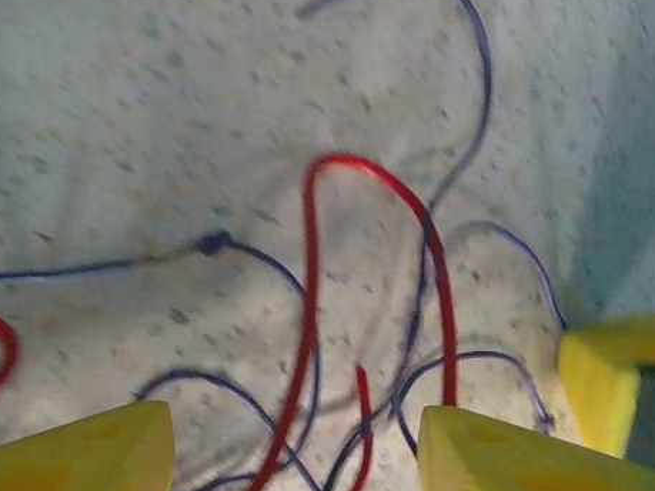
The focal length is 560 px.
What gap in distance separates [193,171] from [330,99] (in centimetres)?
3.8

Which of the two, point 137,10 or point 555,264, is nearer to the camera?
point 137,10

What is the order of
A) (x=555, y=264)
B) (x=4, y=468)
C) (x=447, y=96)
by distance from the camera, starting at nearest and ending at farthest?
(x=4, y=468) → (x=447, y=96) → (x=555, y=264)

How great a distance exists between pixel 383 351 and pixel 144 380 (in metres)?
0.062

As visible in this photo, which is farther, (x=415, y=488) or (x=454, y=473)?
(x=415, y=488)

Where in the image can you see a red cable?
(405, 194)

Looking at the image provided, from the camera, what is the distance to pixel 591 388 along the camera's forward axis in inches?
5.94

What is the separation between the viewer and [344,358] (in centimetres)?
14.6

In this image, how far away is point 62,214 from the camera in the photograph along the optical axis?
0.115 metres

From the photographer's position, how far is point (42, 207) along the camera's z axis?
113 mm

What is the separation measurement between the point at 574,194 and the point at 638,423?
0.067 metres

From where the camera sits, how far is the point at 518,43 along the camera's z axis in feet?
0.510

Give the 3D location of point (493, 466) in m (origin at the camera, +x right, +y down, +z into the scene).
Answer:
(0.021, 0.028, 0.072)

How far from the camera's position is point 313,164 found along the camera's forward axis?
13.6cm

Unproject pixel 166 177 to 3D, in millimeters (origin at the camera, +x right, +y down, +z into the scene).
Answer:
(-36, -15, 122)

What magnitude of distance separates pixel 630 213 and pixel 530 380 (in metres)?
0.061

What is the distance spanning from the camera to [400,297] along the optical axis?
0.150 m

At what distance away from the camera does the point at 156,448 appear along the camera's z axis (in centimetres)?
8.4
